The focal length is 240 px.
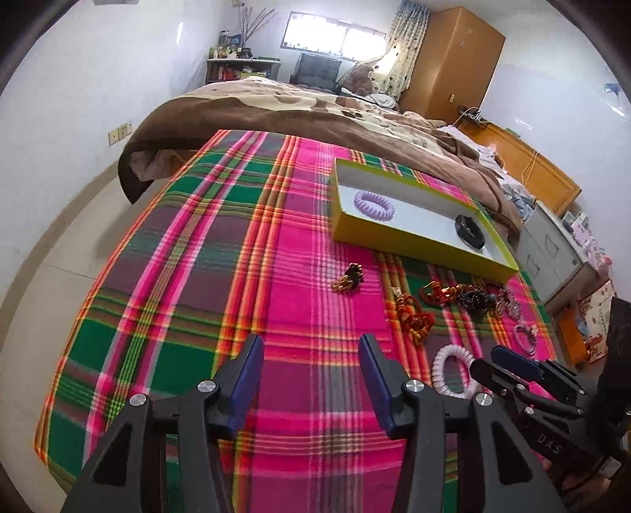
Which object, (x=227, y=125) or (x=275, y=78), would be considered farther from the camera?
(x=275, y=78)

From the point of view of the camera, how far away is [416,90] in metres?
1.83

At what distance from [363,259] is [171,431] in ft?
0.69

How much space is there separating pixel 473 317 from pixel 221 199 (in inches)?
11.99

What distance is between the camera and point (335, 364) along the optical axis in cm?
15.7

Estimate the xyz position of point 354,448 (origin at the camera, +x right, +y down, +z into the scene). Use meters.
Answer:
(0.025, 0.105, 0.120)

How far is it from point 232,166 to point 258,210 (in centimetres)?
11.2

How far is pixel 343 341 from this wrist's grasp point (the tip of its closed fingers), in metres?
0.05

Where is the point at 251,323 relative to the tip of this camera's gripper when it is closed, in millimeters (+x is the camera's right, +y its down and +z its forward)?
(-42, -2, 32)

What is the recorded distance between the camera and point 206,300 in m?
0.16

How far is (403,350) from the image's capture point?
17.6 cm

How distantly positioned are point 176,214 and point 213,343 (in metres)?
0.14

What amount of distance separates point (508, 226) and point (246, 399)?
3.967 ft

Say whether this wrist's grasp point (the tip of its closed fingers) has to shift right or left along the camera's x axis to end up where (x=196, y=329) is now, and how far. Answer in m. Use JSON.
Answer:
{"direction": "left", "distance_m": 0.078}

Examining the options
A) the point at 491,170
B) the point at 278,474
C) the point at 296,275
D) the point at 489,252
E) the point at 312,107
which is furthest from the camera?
the point at 491,170

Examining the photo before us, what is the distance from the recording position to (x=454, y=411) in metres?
0.07

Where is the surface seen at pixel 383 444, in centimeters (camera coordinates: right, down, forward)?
(4.5, 10.8, 12.4)

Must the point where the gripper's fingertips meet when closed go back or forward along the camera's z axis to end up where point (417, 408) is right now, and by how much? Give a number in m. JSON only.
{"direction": "back", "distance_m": 0.065}

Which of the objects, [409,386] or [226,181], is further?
[226,181]

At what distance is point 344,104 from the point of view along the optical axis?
116.7 cm

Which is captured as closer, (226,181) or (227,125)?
(226,181)

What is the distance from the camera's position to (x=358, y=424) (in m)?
0.13

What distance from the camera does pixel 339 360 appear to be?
0.526 feet

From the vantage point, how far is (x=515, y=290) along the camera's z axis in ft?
0.91

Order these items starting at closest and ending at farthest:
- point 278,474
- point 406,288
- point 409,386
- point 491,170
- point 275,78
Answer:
point 409,386 → point 278,474 → point 406,288 → point 491,170 → point 275,78

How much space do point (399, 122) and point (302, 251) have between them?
4.604 feet

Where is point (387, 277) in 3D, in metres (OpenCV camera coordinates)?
(0.072, 0.001, 0.225)
